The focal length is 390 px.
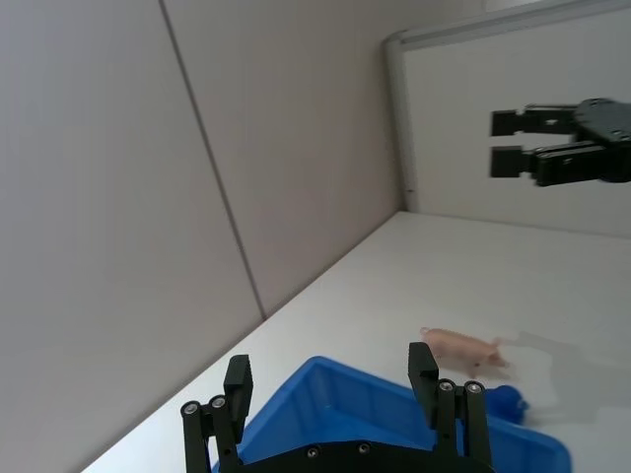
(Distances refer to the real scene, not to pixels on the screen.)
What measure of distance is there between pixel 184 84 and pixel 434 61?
442 millimetres

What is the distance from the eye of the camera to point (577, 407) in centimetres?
37.2

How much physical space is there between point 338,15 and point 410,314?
49.2 centimetres

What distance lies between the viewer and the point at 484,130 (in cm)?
67.4

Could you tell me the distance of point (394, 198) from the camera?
847mm

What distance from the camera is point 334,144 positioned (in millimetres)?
677

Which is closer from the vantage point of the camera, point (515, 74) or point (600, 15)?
point (600, 15)

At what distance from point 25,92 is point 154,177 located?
0.139m

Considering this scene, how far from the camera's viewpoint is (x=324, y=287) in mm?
652

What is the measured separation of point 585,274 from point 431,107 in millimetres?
377

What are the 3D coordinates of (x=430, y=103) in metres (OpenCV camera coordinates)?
(0.209, -0.235, 0.716)

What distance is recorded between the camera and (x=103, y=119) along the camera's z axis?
395mm

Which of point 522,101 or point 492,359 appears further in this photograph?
point 522,101

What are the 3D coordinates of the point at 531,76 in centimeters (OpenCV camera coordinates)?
(33.1, -23.9, 59.4)

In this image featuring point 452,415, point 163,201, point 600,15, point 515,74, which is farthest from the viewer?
point 515,74

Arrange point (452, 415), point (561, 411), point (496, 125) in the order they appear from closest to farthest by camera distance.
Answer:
point (452, 415), point (496, 125), point (561, 411)

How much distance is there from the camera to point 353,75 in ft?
2.253

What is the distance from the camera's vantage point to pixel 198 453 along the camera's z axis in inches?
5.58

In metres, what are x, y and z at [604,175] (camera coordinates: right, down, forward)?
(0.168, -0.032, 0.224)

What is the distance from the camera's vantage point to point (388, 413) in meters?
0.368

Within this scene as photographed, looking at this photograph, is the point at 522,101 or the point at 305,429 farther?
the point at 522,101

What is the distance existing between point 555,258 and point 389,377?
1.126 feet

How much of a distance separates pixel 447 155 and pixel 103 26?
0.583m
